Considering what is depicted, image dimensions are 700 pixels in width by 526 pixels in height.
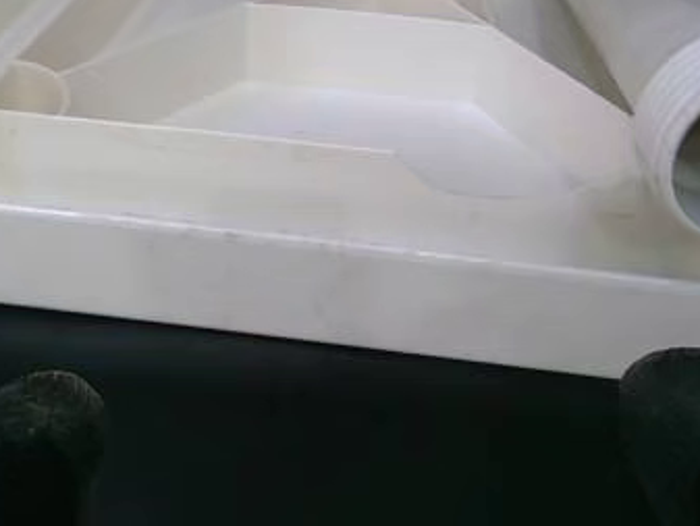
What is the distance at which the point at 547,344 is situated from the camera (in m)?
0.23

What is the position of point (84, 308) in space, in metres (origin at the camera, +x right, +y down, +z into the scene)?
(-0.073, 0.013, 0.230)

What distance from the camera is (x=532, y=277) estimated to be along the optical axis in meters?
0.22

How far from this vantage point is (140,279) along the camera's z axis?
0.23 m

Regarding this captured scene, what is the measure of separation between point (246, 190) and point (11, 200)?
0.07 m

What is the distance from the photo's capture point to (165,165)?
256mm

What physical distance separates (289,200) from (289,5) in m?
0.14

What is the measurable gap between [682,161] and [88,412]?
183 millimetres

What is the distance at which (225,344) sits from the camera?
233 mm

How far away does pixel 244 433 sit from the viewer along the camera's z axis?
240mm

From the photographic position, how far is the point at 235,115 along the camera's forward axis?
1.101 feet

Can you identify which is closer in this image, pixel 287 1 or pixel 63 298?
pixel 63 298

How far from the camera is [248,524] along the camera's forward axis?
10.27 inches

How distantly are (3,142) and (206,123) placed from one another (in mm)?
90

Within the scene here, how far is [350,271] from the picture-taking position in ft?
0.73

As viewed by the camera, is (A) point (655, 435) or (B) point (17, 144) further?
(B) point (17, 144)

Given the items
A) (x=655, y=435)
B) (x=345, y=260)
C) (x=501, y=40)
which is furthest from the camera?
(x=501, y=40)

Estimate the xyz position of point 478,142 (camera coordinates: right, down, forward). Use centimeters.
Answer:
(5.1, -4.7, 33.9)

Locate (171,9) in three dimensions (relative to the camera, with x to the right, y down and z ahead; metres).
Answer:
(-0.085, -0.121, 0.406)

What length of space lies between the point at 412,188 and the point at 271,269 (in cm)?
5.5

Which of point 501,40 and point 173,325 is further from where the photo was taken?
point 501,40

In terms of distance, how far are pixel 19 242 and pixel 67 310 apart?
0.077 ft

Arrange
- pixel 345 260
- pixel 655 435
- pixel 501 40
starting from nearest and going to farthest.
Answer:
pixel 655 435, pixel 345 260, pixel 501 40
